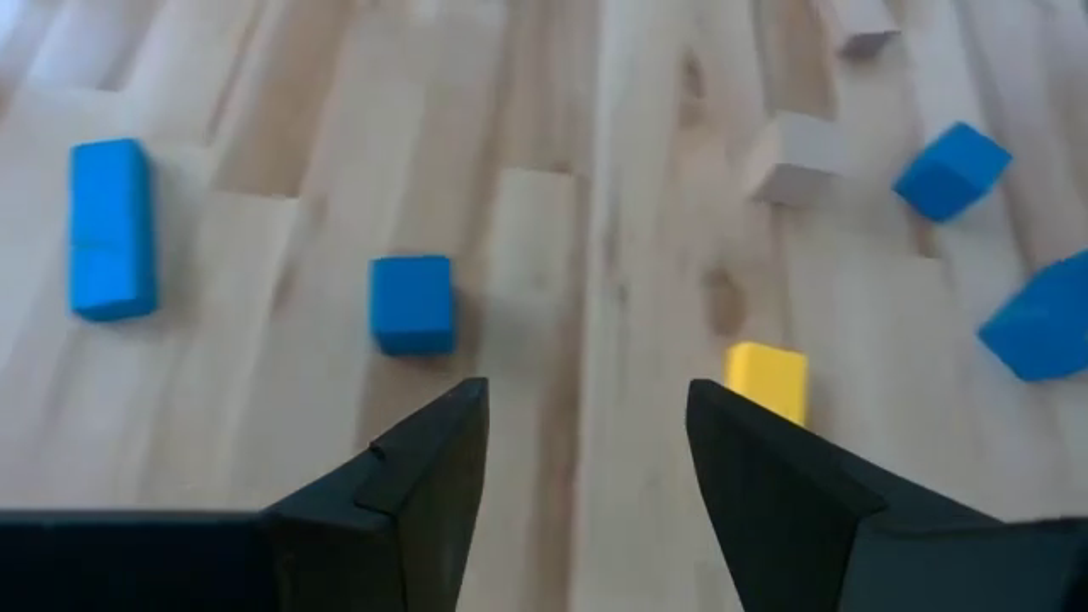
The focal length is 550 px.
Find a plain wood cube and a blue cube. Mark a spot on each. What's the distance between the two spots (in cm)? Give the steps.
Plain wood cube: pixel (794, 158), depth ≈ 24.7 cm
Blue cube: pixel (954, 172), depth ≈ 25.7 cm
Gap in the image plane ≈ 8.1 cm
Depth gap = 25.7 - 24.7 = 1.0 cm
Total distance = sqrt(gap in the image plane^2 + depth gap^2) = sqrt(8.1^2 + 1.0^2) = 8.2 cm
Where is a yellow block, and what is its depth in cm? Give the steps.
Pixel: (765, 368)
Edges: (724, 372), (804, 390)
Apparent size = sqrt((804 - 724)^2 + (390 - 372)^2) = 82 px
True size ≈ 3.2 cm
Depth = focal length * true size / apparent size = 550 * 3.2 / 82 = 21.5 cm
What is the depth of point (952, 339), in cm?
25.8
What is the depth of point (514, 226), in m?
0.254
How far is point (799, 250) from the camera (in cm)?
26.6
